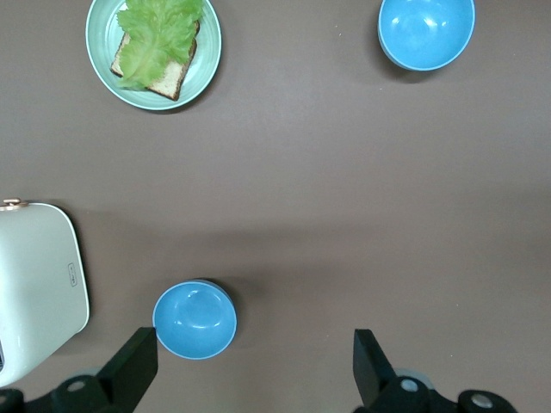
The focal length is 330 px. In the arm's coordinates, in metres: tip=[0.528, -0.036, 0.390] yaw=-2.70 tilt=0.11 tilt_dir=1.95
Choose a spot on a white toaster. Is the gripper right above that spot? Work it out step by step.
White toaster: at (45, 310)
Where the gripper would land: (273, 201)
Offset right in the picture ≈ -0.322 m
Offset up in the picture ≈ -0.130 m
Picture right, in the arm's axes = (cos(yaw), sin(yaw)) = (cos(-2.70), sin(-2.70)) = (-0.904, -0.427)
Picture up, in the arm's axes = (-sin(yaw), cos(yaw)) = (0.427, -0.904)
Move = offset right · picture right + offset up · picture up = -0.322 · (-0.904, -0.427) + (-0.130) · (0.427, -0.904) = (0.236, 0.255) m
Target = tip + move = (0.528, -0.036) + (0.236, 0.255) = (0.764, 0.219) m
Length of the move = √(0.236² + 0.255²) = 0.347 m
Lined up (within 0.02 m)? 0.347 ≥ 0.02, so no
